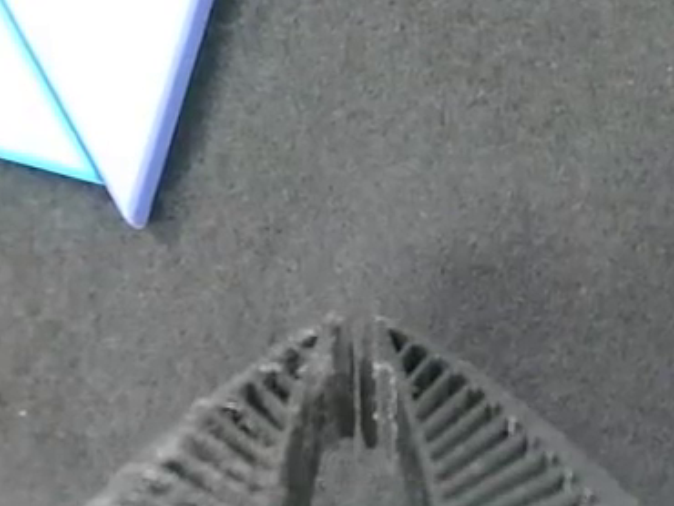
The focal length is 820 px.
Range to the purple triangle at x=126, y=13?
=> 155 millimetres
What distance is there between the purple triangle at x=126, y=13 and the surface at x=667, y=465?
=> 129 millimetres
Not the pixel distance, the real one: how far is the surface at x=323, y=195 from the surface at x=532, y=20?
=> 54 millimetres
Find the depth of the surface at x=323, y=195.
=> 157 millimetres
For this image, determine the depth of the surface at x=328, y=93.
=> 160 millimetres
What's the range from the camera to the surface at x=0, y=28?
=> 156 millimetres
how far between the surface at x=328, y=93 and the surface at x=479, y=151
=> 31 millimetres
